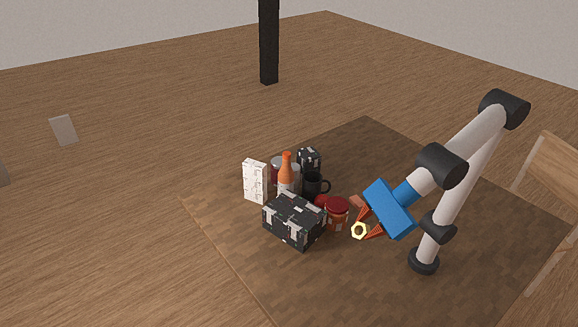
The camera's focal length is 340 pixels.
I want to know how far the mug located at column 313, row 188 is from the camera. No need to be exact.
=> 1.3 m
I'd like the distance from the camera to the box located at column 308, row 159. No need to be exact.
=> 1.3 m
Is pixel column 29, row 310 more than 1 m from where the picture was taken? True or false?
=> true
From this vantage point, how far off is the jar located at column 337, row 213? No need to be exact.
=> 1.2 m
